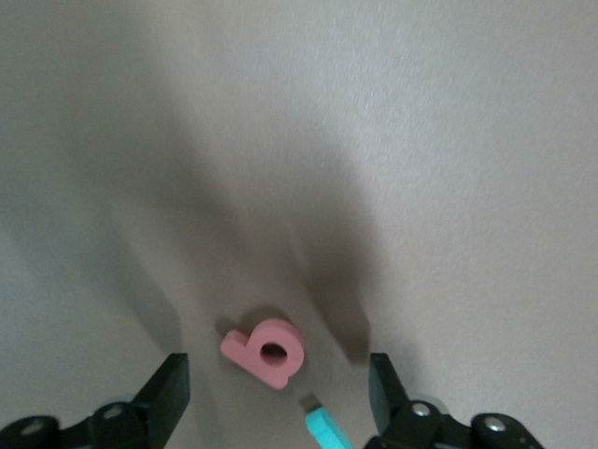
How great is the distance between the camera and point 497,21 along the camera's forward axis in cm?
13.4

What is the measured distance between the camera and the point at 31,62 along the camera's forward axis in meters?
0.140

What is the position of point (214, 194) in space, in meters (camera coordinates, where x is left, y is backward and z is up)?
(0.035, -0.147, 0.014)

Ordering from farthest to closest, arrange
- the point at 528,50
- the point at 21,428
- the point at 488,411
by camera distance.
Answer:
1. the point at 488,411
2. the point at 528,50
3. the point at 21,428

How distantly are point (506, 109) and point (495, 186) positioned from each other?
30 millimetres

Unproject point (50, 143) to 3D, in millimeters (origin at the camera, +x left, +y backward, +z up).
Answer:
(101, -145, 34)

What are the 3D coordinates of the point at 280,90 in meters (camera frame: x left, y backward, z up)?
(0.008, -0.140, 0.054)

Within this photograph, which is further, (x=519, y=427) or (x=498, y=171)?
(x=498, y=171)

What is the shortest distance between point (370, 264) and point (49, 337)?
145 millimetres

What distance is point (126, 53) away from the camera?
0.139 m

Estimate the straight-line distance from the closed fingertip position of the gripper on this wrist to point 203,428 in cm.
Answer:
4.6

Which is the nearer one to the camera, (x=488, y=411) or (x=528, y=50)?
(x=528, y=50)

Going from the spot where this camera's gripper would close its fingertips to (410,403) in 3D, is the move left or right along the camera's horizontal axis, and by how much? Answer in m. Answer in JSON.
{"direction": "right", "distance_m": 0.044}

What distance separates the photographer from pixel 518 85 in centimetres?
13.8

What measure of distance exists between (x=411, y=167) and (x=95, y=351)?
15.8 cm

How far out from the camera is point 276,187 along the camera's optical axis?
146 millimetres

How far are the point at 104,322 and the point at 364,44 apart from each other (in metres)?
0.158

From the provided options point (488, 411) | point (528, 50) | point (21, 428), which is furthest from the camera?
point (488, 411)

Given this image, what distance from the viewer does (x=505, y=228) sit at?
14.7cm

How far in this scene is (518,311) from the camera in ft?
0.501

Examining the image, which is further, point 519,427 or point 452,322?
point 452,322

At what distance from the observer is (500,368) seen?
0.157m

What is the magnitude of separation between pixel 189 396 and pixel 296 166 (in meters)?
0.107

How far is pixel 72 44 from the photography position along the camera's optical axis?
138mm

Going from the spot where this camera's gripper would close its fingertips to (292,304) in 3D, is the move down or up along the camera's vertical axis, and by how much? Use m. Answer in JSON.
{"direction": "up", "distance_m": 0.030}

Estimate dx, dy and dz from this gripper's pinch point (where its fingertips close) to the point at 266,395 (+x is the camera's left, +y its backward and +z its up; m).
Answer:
(0.005, 0.003, -0.012)

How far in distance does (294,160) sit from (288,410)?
0.111 m
